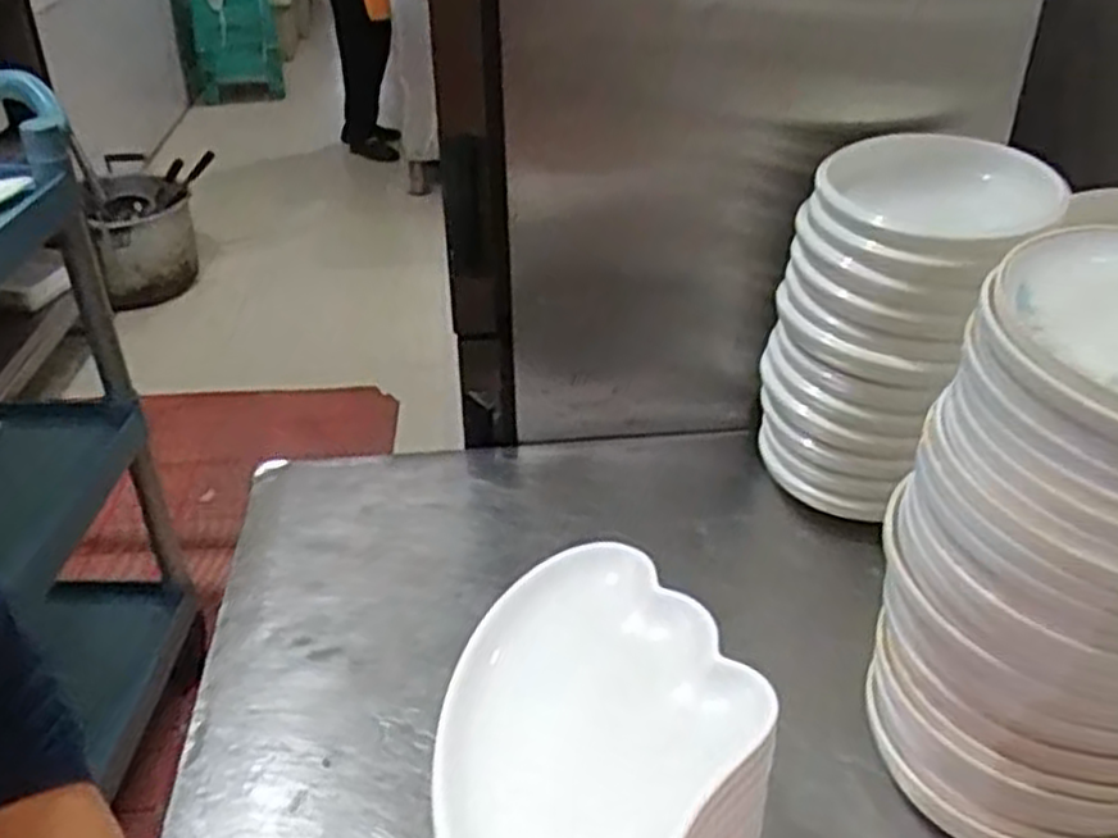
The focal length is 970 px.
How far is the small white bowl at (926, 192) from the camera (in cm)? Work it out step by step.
Edge pixels: (813, 192), (1070, 192)
Real size ≈ 18.6 cm
Size in pixels = 1070 - 813 = 257 px
Distance = focal length · real size / size in pixels = 970 · 18.6 / 257 = 70.2 cm
